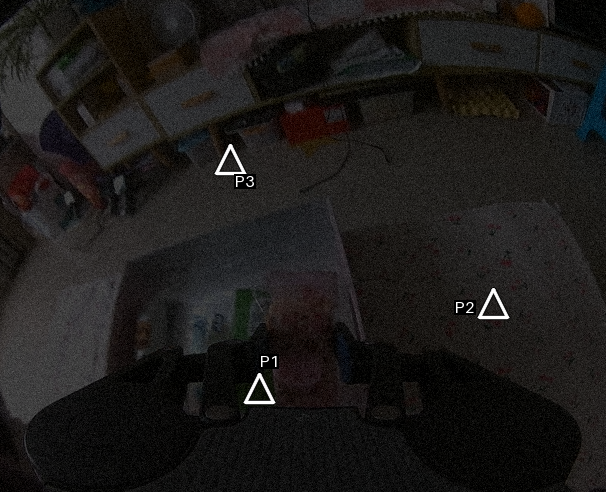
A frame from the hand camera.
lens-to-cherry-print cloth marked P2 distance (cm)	20.2
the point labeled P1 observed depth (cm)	17.7
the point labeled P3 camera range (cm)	103.6
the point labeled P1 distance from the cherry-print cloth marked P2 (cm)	20.3
